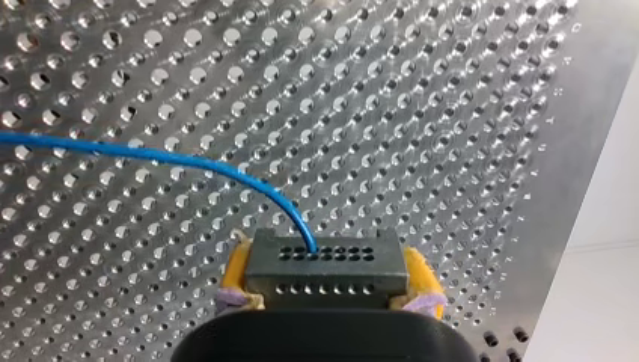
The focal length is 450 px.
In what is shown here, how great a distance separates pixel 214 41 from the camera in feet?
0.793

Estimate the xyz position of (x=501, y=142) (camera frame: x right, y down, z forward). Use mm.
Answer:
(121, -34, 306)

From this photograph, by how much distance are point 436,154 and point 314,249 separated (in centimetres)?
20.3

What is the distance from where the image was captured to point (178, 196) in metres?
0.288

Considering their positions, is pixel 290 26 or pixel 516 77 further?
pixel 516 77

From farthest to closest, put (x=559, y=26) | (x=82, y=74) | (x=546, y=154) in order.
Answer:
(x=546, y=154), (x=559, y=26), (x=82, y=74)

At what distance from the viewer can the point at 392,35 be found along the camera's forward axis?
256 mm

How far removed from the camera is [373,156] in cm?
29.5

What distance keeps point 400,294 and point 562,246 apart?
307 mm

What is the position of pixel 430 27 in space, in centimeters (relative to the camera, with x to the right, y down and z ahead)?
(6.1, -9.4, 25.7)

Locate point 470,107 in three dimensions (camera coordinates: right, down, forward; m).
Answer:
(0.095, -0.054, 0.288)

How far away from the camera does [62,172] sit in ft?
0.873

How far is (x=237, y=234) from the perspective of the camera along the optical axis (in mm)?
304

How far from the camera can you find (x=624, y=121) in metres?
1.180

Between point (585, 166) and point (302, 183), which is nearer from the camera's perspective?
point (302, 183)

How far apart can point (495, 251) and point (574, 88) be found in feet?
0.444

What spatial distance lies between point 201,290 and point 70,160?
0.128m

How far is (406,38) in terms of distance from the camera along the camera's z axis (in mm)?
258

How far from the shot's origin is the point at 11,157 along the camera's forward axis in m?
0.256

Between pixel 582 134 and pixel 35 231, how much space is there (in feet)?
1.195

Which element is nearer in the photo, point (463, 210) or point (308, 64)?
point (308, 64)

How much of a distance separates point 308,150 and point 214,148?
2.25 inches

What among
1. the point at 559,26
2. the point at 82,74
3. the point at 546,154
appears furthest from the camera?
the point at 546,154
